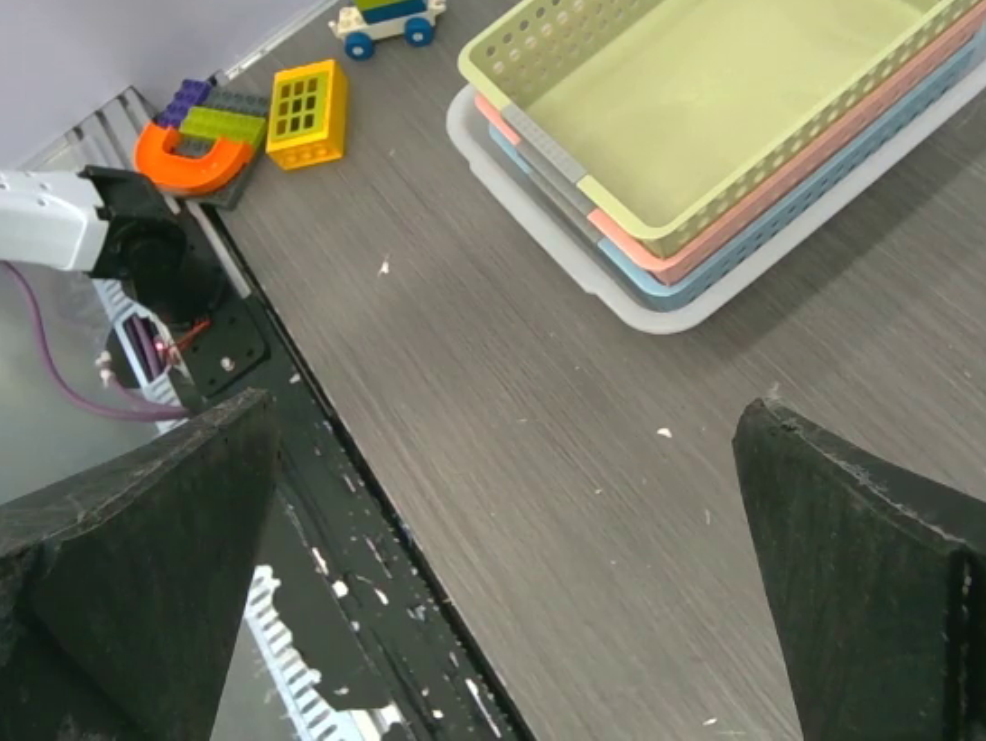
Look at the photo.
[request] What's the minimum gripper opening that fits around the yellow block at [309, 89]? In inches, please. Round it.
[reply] 3 inches
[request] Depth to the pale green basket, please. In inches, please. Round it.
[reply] 23 inches
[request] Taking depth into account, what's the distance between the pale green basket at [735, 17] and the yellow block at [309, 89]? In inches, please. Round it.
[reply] 16 inches
